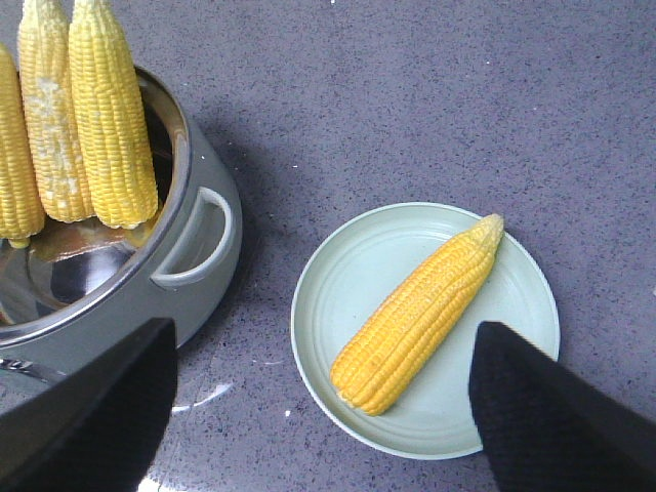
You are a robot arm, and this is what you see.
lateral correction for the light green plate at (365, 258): right
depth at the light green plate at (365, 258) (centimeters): 42.6
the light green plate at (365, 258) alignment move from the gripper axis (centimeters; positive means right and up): 3.5, -10.5
